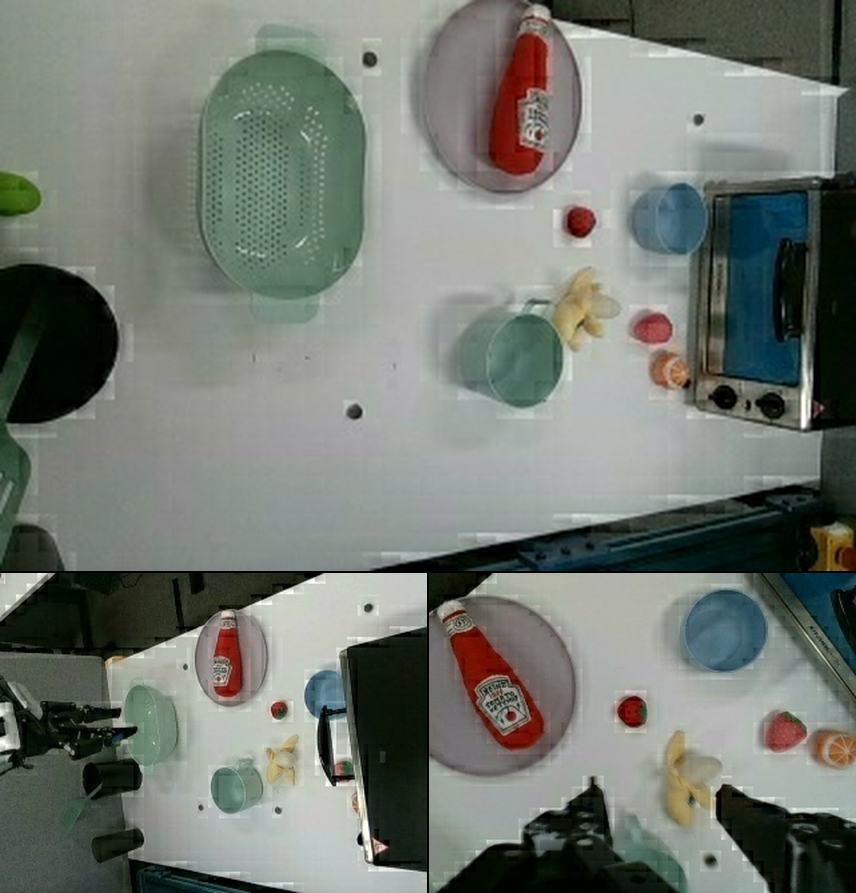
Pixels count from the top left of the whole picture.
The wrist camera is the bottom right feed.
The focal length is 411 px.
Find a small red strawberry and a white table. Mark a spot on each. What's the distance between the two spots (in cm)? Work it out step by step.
Small red strawberry: pixel (632, 710), depth ≈ 59.1 cm
White table: pixel (615, 639), depth ≈ 59.6 cm
Gap in the image plane ≈ 10.7 cm
Depth gap = 59.6 - 59.1 = 0.5 cm
Distance = √(gap in the image plane² + depth gap²) = √(10.7² + 0.5²) = 10.7 cm
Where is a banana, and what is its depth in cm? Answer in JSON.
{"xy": [684, 785], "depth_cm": 57.8}
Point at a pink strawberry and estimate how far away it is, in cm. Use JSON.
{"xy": [784, 731], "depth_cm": 58.0}
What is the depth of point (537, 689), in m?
0.584
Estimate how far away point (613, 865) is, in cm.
9.2
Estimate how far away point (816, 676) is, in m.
0.607
